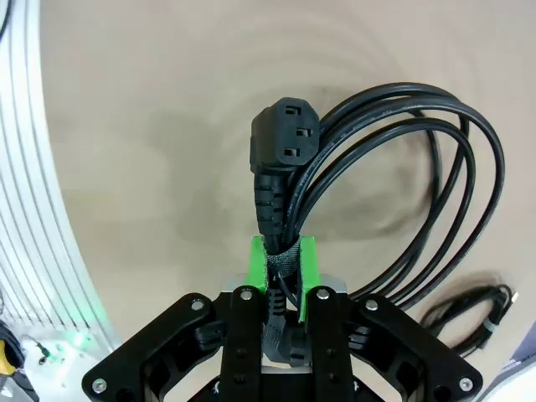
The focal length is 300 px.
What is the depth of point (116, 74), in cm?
15.7
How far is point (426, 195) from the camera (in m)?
0.208
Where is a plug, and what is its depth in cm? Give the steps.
Pixel: (286, 136)
Opposite edges: (283, 173), (286, 97)
Apparent size = √((286 − 283)² + (173 − 97)²) = 76 px
Real size ≈ 2.9 cm
Depth = focal length × real size ÷ apparent size = 300 × 2.9 ÷ 76 = 11.4 cm
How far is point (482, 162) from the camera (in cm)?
20.0
